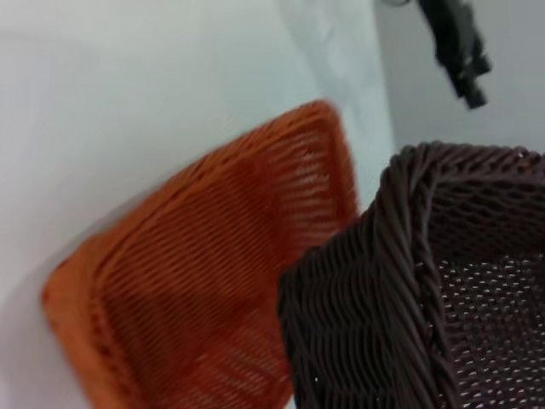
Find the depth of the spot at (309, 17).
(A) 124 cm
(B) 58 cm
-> B
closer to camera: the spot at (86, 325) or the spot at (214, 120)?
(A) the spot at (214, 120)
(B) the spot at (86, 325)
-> B
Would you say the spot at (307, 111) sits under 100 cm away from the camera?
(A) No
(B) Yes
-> B
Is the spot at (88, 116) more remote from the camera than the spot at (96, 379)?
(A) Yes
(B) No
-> A
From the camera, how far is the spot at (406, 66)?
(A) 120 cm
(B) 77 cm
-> B
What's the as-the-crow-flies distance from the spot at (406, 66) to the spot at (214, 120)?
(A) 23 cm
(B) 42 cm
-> B
